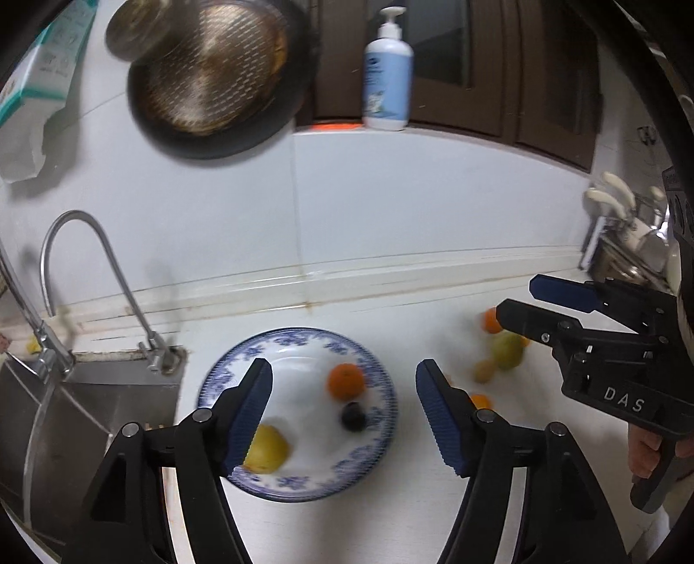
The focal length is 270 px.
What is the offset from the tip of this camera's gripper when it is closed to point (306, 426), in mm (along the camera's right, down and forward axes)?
(-38, 100, 118)

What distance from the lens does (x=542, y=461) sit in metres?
0.05

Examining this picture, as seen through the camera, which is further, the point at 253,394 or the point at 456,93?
the point at 456,93

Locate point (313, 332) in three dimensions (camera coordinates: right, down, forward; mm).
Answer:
(-39, 49, 342)

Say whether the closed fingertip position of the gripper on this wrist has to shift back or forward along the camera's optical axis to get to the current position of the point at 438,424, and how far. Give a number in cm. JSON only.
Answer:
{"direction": "back", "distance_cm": 4.8}

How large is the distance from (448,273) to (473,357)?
0.525 ft

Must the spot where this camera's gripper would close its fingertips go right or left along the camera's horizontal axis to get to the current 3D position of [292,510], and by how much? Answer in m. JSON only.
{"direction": "left", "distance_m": 0.046}

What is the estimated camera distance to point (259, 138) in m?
0.25

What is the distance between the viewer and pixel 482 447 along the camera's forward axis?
2.40 inches

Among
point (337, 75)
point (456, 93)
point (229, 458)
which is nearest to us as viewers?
point (229, 458)

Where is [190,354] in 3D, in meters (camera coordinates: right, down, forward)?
(-0.215, 0.083, 0.322)

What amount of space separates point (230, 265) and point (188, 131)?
0.20 metres

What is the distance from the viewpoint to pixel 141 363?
1.033ft

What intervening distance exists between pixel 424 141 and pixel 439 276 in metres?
0.22

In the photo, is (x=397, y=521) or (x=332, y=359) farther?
(x=332, y=359)

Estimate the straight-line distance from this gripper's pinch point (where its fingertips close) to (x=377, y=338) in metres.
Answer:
0.23

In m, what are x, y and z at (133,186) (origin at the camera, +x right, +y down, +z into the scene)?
(-0.273, -0.140, 0.245)

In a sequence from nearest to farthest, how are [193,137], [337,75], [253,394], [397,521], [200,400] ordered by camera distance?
[253,394] → [397,521] → [193,137] → [200,400] → [337,75]

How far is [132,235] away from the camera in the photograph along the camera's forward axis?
0.926 feet

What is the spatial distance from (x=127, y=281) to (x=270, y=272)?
0.24 metres

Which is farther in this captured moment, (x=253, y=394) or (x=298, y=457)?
(x=298, y=457)

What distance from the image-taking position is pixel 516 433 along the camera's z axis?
6.3 centimetres

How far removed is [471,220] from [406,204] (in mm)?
125

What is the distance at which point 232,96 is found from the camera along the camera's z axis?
190mm

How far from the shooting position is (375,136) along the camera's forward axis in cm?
28.5

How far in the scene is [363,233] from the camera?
36.7 cm

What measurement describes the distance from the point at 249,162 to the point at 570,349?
0.34 meters
